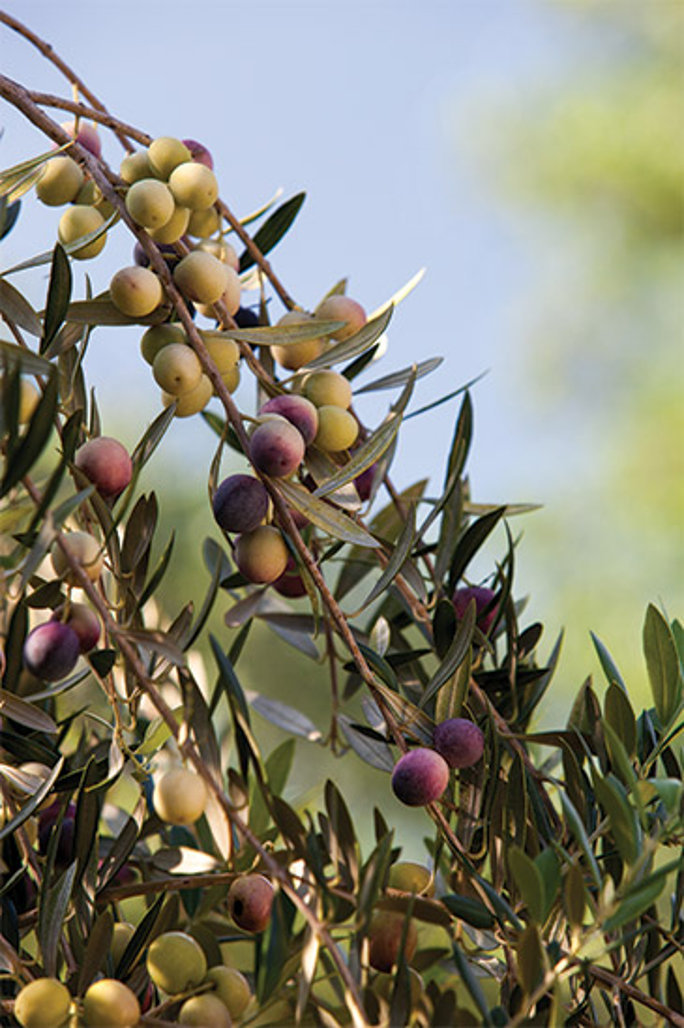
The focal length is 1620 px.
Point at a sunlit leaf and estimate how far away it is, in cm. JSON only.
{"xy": [662, 665], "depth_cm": 53.0}
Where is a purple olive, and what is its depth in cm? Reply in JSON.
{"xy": [51, 651], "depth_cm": 50.8}
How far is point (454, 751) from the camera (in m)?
0.52
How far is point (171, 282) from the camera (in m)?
0.55
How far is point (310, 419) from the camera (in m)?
0.56
